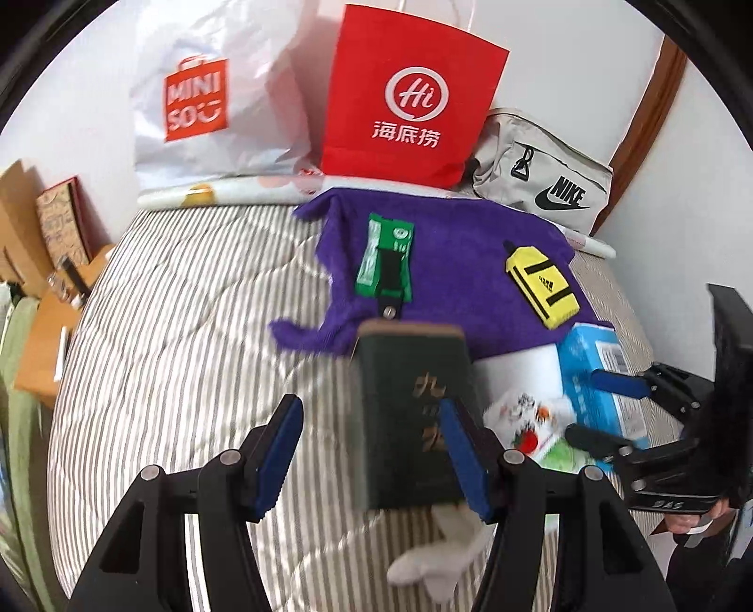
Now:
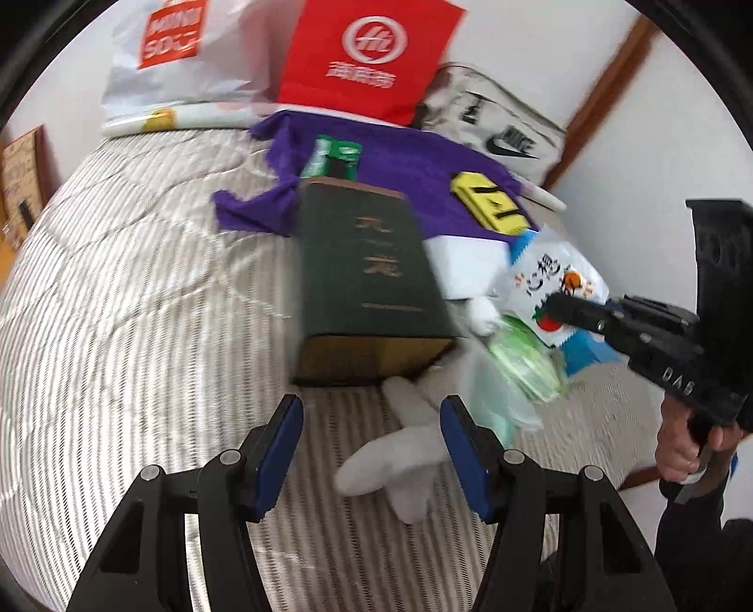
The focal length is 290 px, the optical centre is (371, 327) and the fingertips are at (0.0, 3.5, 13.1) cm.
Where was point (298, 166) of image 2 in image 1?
[351, 267]
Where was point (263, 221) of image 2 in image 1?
[323, 350]
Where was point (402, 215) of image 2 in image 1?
[456, 361]
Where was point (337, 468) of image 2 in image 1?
[389, 566]
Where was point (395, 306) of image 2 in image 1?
[445, 479]
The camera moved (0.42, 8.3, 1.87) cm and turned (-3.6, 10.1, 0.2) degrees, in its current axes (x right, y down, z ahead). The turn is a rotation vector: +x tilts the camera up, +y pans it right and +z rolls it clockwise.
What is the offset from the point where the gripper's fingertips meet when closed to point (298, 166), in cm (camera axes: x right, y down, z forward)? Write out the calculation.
Match in image 1: (351, 267)
Lens distortion: too large to triangulate
Depth by eye ≈ 24.1 cm
Right of the camera ≈ -7.0 cm
Down from the camera ≈ -15.4 cm
From the fingertips = (right, down, depth) − fingertips = (-7.0, -15.4, 24.1) − (0.0, 3.5, 13.1) = (-7.0, -18.9, 11.0) cm
Would closing now pinch that exact spot? no
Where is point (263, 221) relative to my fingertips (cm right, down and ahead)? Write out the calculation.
Match in image 1: (323, 350)
Lens distortion: too large to triangulate
Depth by eye ≈ 19.5 cm
Right of the camera ≈ -8.1 cm
Down from the camera ≈ -7.9 cm
From the fingertips = (right, down, depth) − fingertips = (-8.1, -7.9, 19.5) − (0.0, 3.5, 13.1) = (-8.1, -11.4, 6.4) cm
Would closing now pinch that exact spot? no
